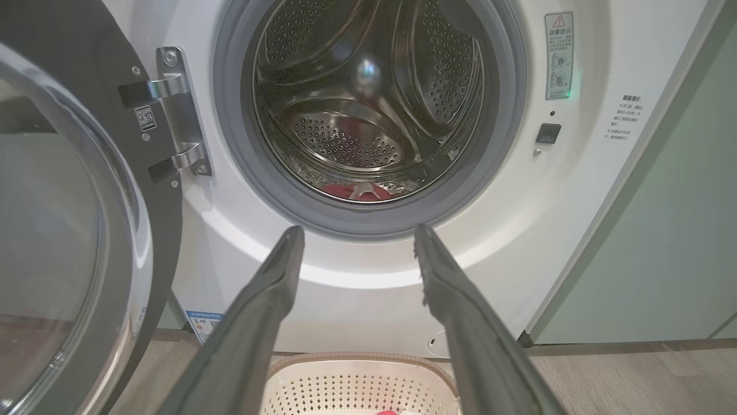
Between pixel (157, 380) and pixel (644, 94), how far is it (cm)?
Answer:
87.3 cm.
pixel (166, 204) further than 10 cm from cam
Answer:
Yep.
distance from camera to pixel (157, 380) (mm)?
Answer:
539 mm.
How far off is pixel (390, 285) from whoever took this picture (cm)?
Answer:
44.1 cm.
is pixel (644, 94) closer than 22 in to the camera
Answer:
Yep.
